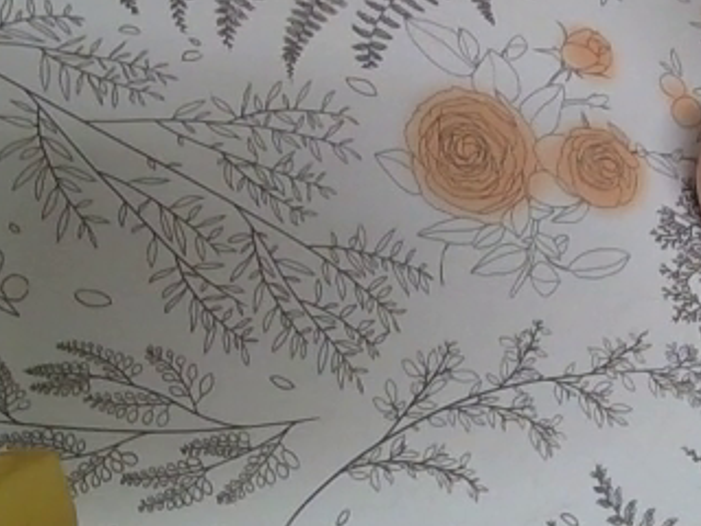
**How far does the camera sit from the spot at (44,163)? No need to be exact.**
8 inches.

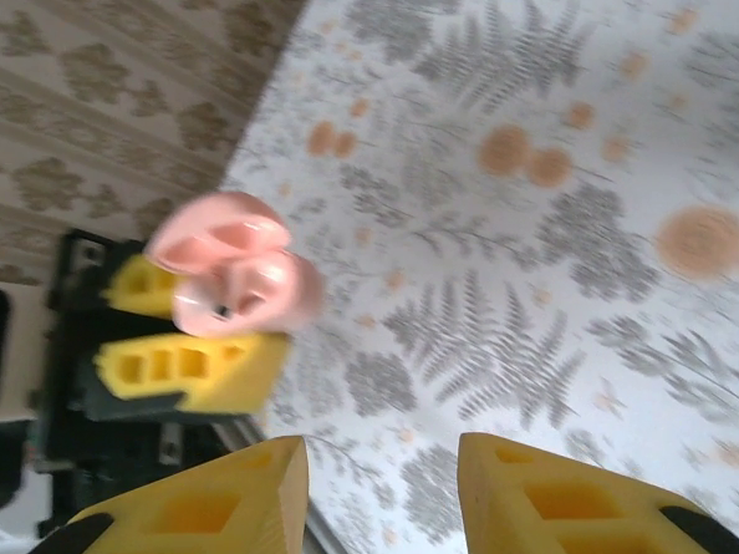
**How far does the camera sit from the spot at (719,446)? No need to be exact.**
9 inches.

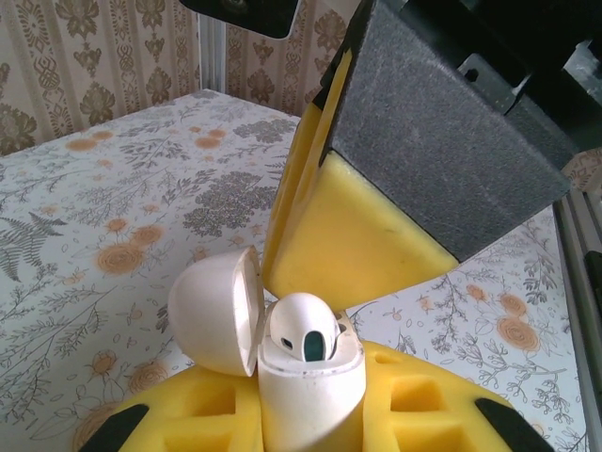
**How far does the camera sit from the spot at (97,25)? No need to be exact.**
22 inches.

